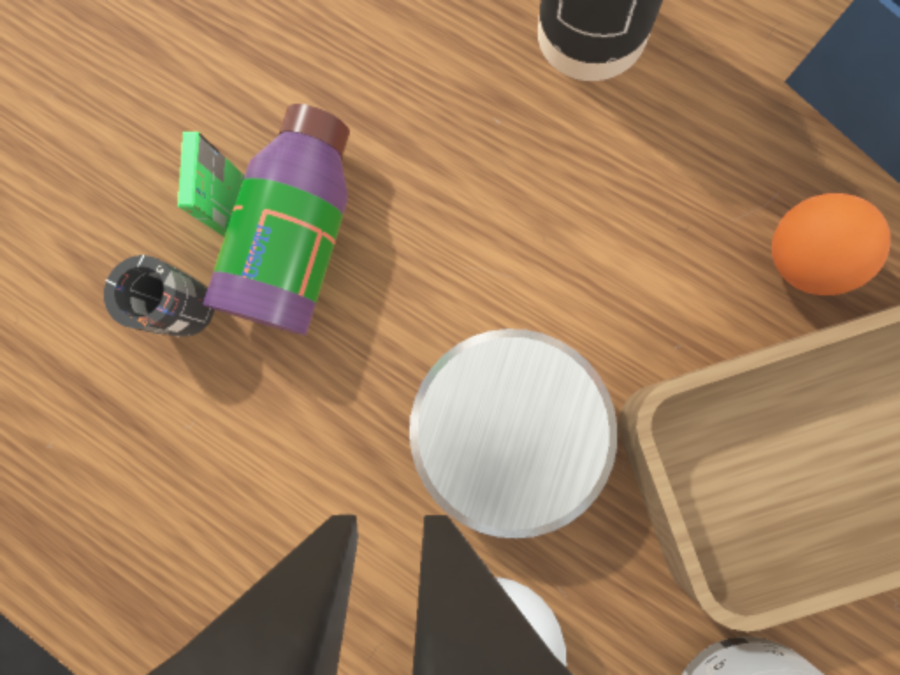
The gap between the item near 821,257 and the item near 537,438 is 92 mm.
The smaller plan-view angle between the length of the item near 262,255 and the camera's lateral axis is 74°.
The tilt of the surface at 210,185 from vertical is 0°.
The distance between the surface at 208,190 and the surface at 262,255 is 44 mm.
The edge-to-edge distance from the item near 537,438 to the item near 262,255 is 58 mm.
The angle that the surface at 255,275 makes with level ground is 10°.
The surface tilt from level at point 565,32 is 90°.
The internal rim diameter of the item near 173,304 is 22 mm.
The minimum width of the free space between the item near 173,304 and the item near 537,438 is 111 mm.
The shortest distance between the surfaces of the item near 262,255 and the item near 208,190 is 6 mm.
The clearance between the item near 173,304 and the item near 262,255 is 7 mm.
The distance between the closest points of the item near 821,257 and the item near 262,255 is 189 mm.
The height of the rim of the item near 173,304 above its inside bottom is 34 mm.
